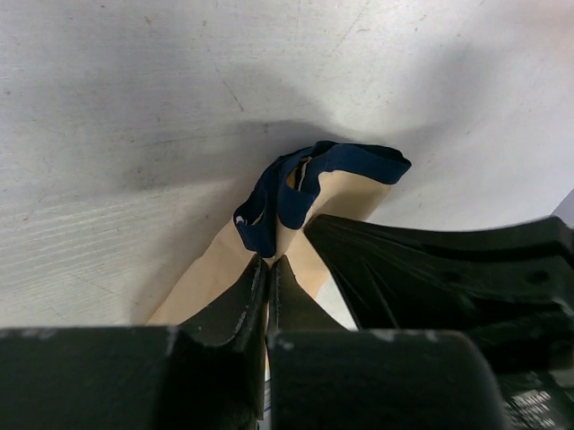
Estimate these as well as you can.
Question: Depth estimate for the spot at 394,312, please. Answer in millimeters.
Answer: 179

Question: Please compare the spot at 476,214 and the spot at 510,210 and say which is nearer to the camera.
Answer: spot at 476,214

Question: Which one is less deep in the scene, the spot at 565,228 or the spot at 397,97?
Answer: spot at 565,228

